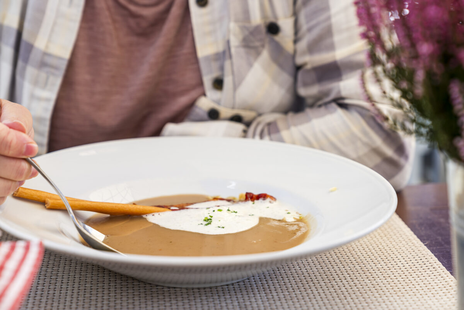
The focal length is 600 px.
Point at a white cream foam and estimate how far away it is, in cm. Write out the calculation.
Pixel: (223, 216)
Edge pixels: (143, 216), (300, 214)
Size in the image = √((300 − 143)² + (216 − 214)²) = 157 px
Physical size ≈ 11.5 cm
Distance = focal length × physical size / size in the image = 600 × 11.5 / 157 = 43.9 cm
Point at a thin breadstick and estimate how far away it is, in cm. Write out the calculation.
Pixel: (103, 207)
Edge pixels: (45, 203), (170, 210)
Size in the image = √((170 − 45)² + (210 − 203)²) = 125 px
Physical size ≈ 9.2 cm
Distance = focal length × physical size / size in the image = 600 × 9.2 / 125 = 44.2 cm
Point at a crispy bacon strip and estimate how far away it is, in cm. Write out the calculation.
Pixel: (246, 198)
Edge pixels: (153, 205), (274, 197)
Size in the image = √((274 − 153)² + (205 − 197)²) = 121 px
Physical size ≈ 9.6 cm
Distance = focal length × physical size / size in the image = 600 × 9.6 / 121 = 47.6 cm
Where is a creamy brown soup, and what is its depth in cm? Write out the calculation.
Pixel: (191, 241)
Edge pixels: (86, 223), (304, 237)
Size in the image = √((304 − 86)² + (237 − 223)²) = 218 px
Physical size ≈ 14.8 cm
Distance = focal length × physical size / size in the image = 600 × 14.8 / 218 = 40.7 cm
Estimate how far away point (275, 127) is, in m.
0.617
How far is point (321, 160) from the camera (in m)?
0.481
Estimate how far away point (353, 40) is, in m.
0.606
